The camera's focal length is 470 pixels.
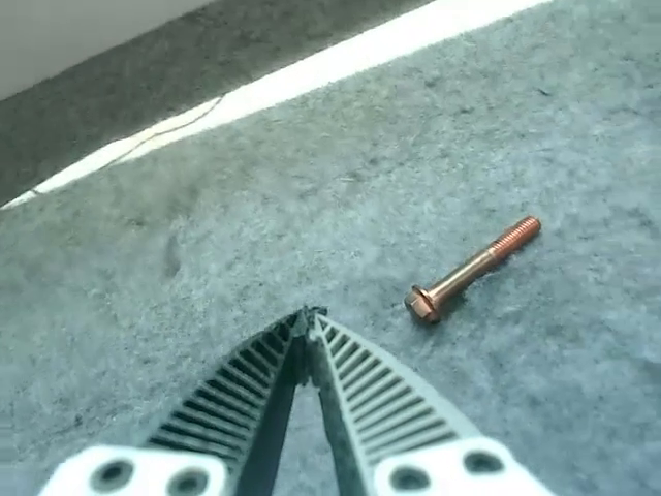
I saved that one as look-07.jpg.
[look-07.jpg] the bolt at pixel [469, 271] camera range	8.7 inches
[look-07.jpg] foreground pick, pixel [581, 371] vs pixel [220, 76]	Pixel [581, 371]
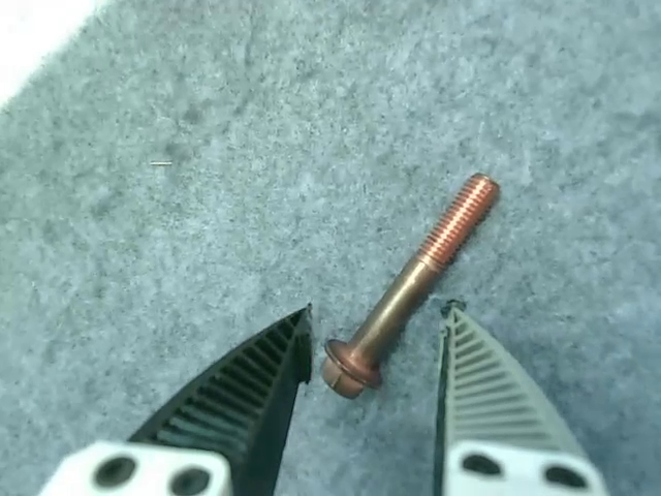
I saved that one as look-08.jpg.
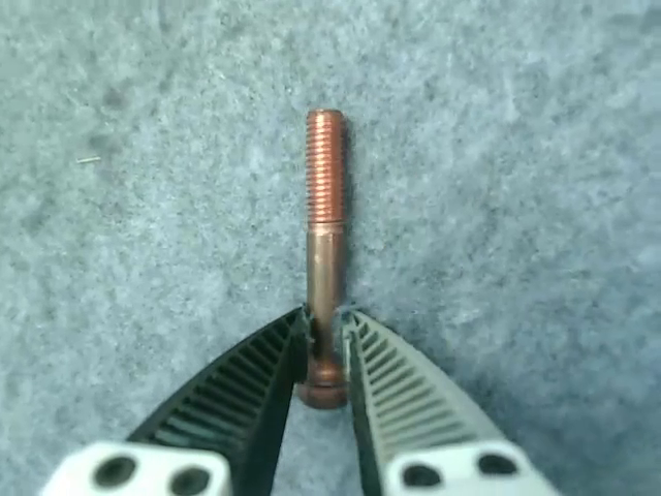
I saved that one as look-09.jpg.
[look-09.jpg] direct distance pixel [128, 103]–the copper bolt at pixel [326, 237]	2.7 inches
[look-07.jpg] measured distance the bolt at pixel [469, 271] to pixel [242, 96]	8.0 inches
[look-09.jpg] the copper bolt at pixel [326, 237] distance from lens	4.6 inches
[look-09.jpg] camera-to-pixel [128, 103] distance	5.1 inches
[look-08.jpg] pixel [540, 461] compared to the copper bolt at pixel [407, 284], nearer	Pixel [540, 461]
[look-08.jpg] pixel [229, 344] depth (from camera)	6.2 inches
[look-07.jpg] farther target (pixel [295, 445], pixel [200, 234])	Pixel [200, 234]
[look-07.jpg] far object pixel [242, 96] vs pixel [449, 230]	Pixel [242, 96]
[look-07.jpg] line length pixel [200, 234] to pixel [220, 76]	5.2 inches
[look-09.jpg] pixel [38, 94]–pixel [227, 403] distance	4.2 inches
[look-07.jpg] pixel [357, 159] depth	10.9 inches
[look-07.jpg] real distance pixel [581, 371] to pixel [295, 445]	5.1 inches
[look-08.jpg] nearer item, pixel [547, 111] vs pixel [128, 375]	Pixel [547, 111]
